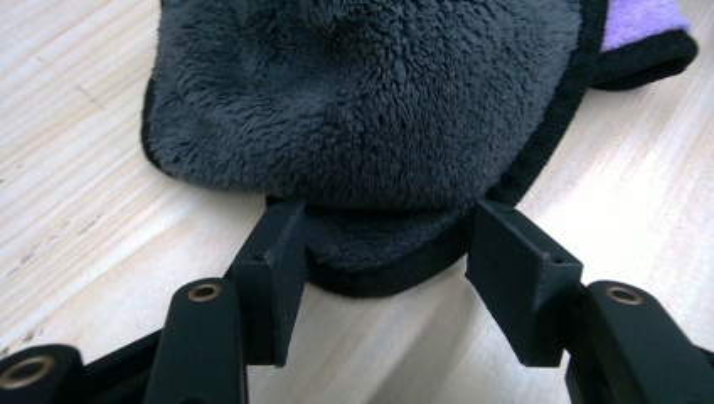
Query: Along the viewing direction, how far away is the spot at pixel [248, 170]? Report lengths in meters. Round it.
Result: The spot at pixel [248, 170] sits about 0.09 m away.
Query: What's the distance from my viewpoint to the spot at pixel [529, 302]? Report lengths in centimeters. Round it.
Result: About 7 cm from the camera.
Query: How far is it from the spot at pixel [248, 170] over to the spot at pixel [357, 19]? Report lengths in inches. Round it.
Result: That's roughly 2 in.
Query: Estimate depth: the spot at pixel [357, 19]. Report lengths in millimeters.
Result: Roughly 91 mm.
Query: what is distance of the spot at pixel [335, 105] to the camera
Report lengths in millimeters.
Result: About 98 mm.
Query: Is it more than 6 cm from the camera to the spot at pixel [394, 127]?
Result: yes
